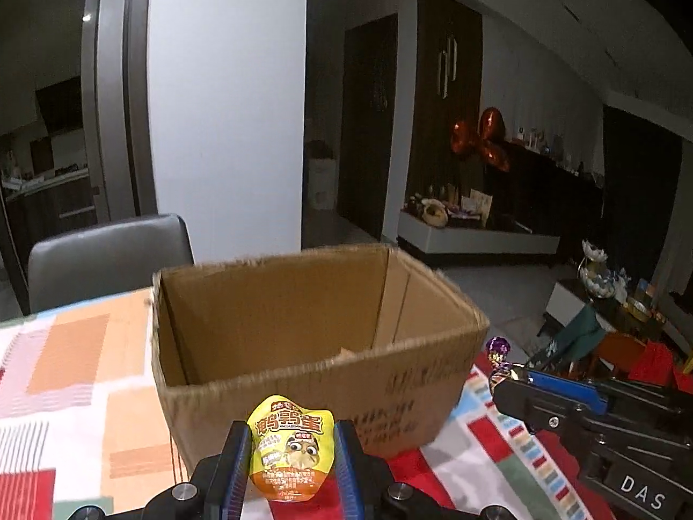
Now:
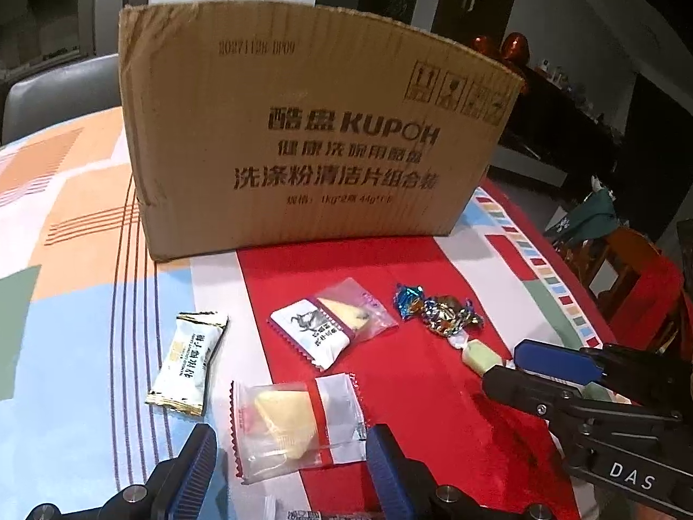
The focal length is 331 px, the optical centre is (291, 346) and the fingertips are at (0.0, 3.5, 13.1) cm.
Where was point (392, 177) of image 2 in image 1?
[379, 437]
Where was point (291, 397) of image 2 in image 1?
out of view
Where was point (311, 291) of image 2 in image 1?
out of view
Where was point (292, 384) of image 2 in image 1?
out of view
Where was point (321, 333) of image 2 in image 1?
out of view
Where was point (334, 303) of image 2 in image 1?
out of view
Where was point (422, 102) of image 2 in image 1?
[399, 392]
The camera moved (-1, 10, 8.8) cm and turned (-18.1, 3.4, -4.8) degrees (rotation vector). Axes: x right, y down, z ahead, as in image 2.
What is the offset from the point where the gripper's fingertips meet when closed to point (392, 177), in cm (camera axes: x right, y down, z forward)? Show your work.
Match in image 1: (379, 437)
Lens distortion: too large to triangulate
Estimated depth ≈ 17.7 cm
Right of the camera ≈ 6.2 cm
Down from the camera ≈ -10.4 cm
Offset = (right, down, depth) − fingertips = (6.2, -10.4, 17.7) − (0.0, 3.5, 13.1) = (6.2, -13.9, 4.6) cm
Between the fingers? no
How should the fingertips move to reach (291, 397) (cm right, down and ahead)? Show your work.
Match in image 1: out of view, so can't triangulate
Estimated depth ≈ 14.4 cm
Right of the camera = (x − centre x) × depth ÷ focal length = (291 − 291) × 14.4 ÷ 331 = 0.0 cm
Down from the camera = (y − centre y) × depth ÷ focal length = (397 − 346) × 14.4 ÷ 331 = 2.2 cm
Offset = (right, down, depth) − fingertips = (0.0, 2.2, 14.4) − (0.0, 3.5, 13.1) = (0.0, -1.3, 1.3) cm
Between the fingers? no
